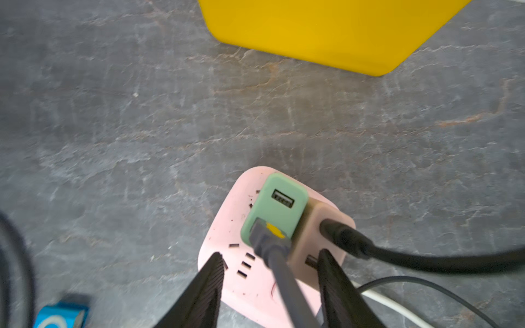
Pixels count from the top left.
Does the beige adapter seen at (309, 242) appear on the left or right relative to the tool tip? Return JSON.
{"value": "right"}

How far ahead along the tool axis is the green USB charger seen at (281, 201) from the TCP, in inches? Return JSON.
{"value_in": 0.7}

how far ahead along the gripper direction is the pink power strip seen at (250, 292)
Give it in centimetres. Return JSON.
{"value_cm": 1.3}

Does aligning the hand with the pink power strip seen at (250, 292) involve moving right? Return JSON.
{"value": false}

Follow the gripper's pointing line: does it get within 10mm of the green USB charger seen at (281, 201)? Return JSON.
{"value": false}

